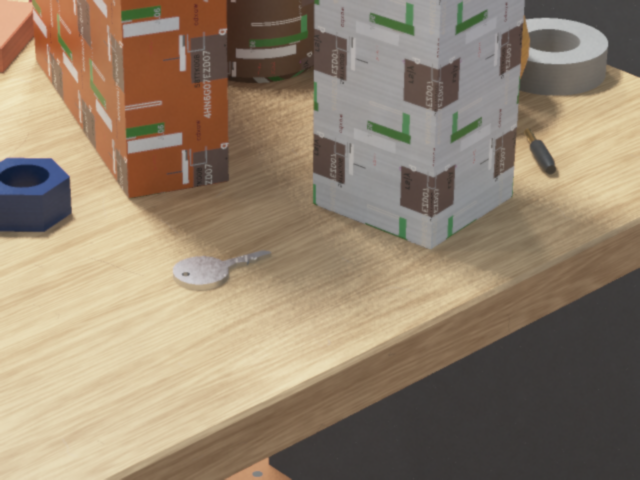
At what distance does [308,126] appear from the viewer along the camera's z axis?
111.4cm

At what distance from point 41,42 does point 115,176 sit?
5.49 inches

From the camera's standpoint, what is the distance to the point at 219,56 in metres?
1.023

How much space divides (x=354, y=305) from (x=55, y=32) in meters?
0.272

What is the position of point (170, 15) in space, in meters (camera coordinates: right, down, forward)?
(-0.071, -0.107, 1.002)

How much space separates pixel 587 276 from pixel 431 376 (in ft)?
2.979

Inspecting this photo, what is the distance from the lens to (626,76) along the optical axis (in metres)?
1.173

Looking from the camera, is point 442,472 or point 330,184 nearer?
point 330,184

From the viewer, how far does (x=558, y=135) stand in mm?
1108

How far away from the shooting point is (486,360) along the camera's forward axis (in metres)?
1.850

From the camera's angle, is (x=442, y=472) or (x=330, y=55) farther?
(x=442, y=472)

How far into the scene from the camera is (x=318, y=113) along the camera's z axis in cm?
101.1

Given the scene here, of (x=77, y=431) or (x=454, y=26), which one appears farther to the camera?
(x=454, y=26)

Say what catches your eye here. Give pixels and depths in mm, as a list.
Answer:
- key (210,270): 975 mm
- plug (540,153): 1073 mm

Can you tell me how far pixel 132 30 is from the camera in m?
0.999

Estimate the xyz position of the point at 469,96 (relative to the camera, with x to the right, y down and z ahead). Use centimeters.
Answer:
(7.0, -6.7, 98.2)

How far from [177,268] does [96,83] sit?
13.3cm

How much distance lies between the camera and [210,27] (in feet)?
3.325
